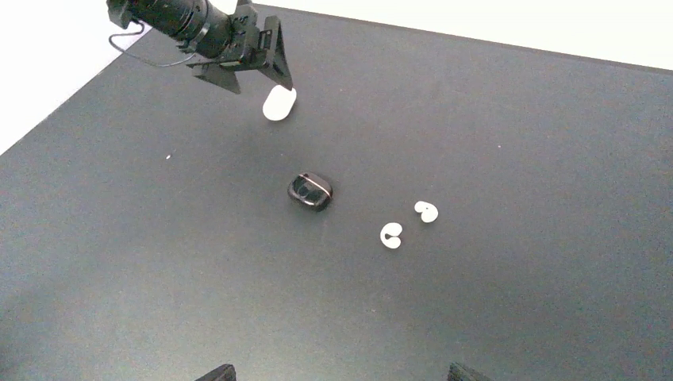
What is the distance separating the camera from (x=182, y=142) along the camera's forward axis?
51.8cm

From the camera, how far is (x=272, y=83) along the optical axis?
57.0cm

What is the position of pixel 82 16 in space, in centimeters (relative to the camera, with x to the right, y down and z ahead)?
(-48.4, -33.9, 65.7)

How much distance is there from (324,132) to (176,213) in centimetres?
22.9

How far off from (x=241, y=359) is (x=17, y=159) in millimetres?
503

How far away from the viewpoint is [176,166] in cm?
49.2

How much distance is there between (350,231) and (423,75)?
294 millimetres

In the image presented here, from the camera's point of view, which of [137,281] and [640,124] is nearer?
[137,281]

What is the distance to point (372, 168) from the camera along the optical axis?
0.452 metres

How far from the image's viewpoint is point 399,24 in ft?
2.094

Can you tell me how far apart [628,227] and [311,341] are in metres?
0.364

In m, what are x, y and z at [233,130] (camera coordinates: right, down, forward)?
(-0.149, -0.092, 0.518)

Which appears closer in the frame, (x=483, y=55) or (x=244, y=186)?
(x=244, y=186)

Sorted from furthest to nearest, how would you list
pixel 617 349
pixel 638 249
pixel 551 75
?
pixel 551 75, pixel 638 249, pixel 617 349

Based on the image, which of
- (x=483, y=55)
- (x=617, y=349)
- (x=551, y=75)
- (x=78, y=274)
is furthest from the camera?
(x=483, y=55)

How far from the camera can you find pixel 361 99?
0.526 m

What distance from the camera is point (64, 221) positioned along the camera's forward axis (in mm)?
461

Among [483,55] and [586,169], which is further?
[483,55]

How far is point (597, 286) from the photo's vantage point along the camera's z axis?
0.343m

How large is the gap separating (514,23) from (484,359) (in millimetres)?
514

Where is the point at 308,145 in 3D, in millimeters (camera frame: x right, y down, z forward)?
(-34, -65, 486)

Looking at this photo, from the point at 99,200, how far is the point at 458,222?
0.476 meters

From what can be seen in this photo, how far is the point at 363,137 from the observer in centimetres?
48.2
